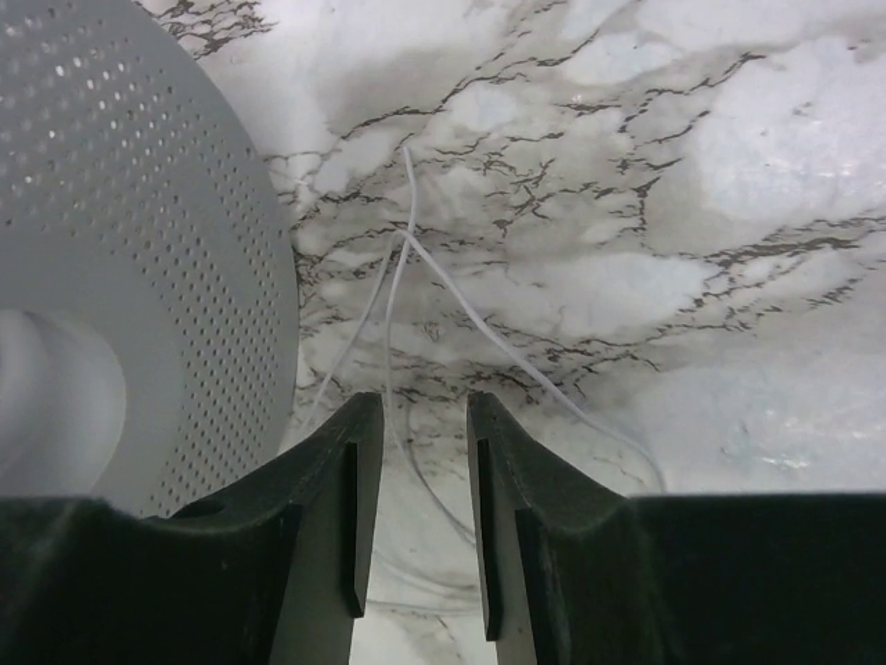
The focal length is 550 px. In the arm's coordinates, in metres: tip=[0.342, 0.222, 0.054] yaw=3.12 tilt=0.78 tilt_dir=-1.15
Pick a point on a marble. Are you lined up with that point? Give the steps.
Marble: at (654, 173)
Where the gripper would land if lowered straight down: (472, 375)
Error right in the image ≈ 0.055 m
Error up in the image ≈ 0.062 m
Image right, in the arm's axes = (cos(yaw), sin(yaw)) = (cos(3.12), sin(3.12)) = (-1.000, 0.022)
Image up, in the arm's axes = (-sin(yaw), cos(yaw)) = (-0.022, -1.000)
Move = error right × image right + error up × image up = 0.055 × (-1.000, 0.022) + 0.062 × (-0.022, -1.000) = (-0.056, -0.061) m
New position = tip + move = (0.342, 0.222) + (-0.056, -0.061) = (0.286, 0.161) m
Distance to move = √((-0.056)² + (-0.061)²) = 0.083 m
Lined up (within 0.02 m)? 0.083 ≥ 0.02, so no
